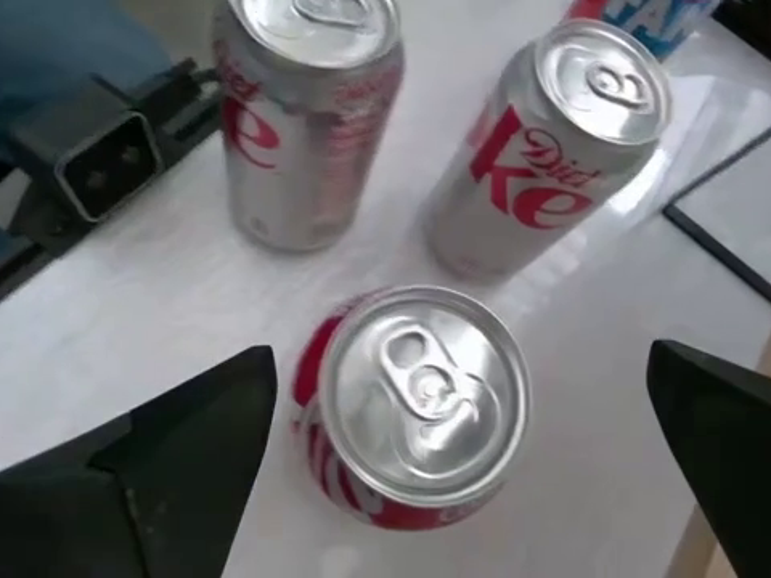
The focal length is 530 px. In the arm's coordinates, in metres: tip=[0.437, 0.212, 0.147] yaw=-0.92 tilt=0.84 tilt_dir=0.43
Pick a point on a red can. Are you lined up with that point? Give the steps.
Red can: pixel (410, 400)
Spot straight below the gripper: (431, 408)
Error right in the image ~ -0.005 m
Error up in the image ~ 0.001 m
Image right, in the arm's axes = (cos(yaw), sin(yaw)) = (cos(-0.92), sin(-0.92)) = (0.606, -0.796)
Image up, in the arm's axes = (-sin(yaw), cos(yaw)) = (0.796, 0.606)
Move = error right * image right + error up * image up = -0.005 * (0.606, -0.796) + 0.001 * (0.796, 0.606) = (-0.002, 0.005) m
Goal = tip + move = (0.437, 0.212) + (-0.002, 0.005) = (0.435, 0.217) m
Length of the move = sqrt((-0.002)**2 + 0.005**2) = 0.005 m
Lined up (within 0.02 m)? 0.005 < 0.02, so yes
